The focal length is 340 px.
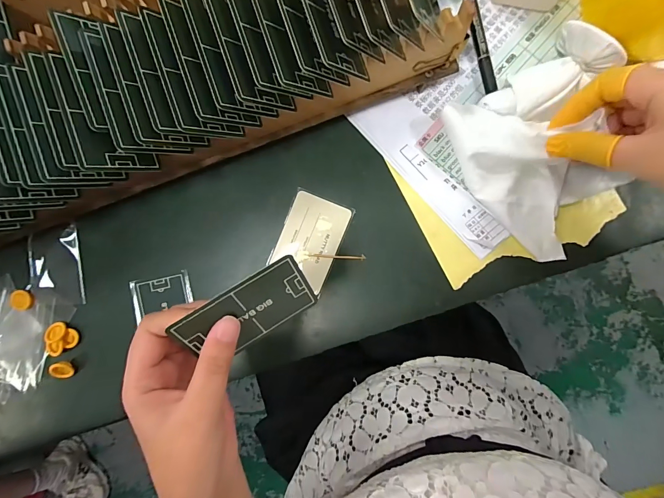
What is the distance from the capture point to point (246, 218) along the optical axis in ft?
1.051

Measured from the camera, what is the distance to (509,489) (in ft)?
0.703

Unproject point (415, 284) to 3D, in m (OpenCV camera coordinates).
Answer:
(0.076, 0.032, 0.306)

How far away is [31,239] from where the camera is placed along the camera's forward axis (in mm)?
344

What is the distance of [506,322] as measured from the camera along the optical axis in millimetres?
992

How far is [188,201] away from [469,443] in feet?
1.199

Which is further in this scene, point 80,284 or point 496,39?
point 80,284

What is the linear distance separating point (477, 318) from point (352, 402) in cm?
22.0

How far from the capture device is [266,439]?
464mm

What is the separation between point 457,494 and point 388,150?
0.267 m

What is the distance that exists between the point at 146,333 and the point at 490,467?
0.805 feet

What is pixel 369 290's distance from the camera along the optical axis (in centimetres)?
31.2

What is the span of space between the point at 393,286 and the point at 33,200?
0.289 metres

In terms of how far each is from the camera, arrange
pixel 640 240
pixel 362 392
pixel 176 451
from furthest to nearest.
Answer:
pixel 362 392
pixel 640 240
pixel 176 451

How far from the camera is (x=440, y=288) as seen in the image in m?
0.301

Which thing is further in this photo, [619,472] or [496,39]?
[619,472]

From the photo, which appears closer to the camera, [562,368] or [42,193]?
[42,193]

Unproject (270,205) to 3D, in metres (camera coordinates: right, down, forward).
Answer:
(-0.057, -0.041, 0.317)

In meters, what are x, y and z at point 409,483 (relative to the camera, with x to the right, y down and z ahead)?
(0.057, 0.172, 0.247)

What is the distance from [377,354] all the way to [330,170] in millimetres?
259

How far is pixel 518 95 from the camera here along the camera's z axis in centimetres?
26.7

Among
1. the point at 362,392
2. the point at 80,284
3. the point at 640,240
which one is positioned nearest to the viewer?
the point at 640,240

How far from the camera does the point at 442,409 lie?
1.170ft
